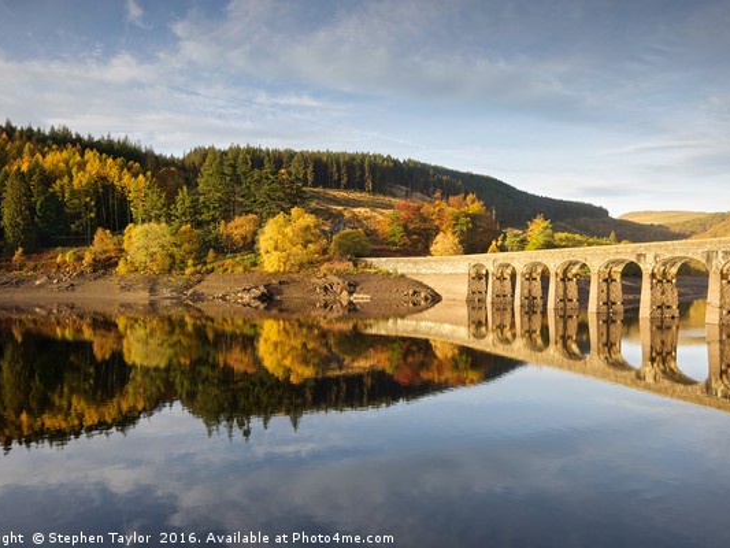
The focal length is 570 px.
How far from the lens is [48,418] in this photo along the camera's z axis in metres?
20.3

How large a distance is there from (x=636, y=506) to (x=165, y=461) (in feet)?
40.3

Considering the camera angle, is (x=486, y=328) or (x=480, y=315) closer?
(x=486, y=328)

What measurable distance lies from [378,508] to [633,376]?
20.4m

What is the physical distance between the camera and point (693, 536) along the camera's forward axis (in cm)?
1182

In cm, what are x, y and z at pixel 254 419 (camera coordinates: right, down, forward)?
(-395, 520, 2039)

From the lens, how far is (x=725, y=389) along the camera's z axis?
25.2 meters

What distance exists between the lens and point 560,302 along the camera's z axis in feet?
221

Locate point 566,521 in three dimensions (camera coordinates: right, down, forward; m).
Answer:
(4.35, 5.34, 12.42)

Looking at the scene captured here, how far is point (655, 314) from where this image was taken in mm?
53980

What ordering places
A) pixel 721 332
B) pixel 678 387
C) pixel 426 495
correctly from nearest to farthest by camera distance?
pixel 426 495 → pixel 678 387 → pixel 721 332

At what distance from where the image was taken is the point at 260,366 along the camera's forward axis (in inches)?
1192

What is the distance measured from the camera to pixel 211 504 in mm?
13211

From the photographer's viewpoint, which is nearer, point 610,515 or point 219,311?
point 610,515

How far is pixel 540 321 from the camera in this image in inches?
2254

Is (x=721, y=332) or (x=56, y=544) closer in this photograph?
(x=56, y=544)

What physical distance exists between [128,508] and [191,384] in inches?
524

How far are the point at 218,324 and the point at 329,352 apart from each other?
61.4 feet

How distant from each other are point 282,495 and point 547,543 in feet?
19.9

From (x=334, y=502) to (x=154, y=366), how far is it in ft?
64.4

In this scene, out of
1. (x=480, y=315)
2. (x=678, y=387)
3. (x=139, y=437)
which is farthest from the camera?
(x=480, y=315)

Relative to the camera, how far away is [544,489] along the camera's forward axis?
46.6ft

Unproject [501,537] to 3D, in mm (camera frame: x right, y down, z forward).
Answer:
(2781, 5358, 11663)
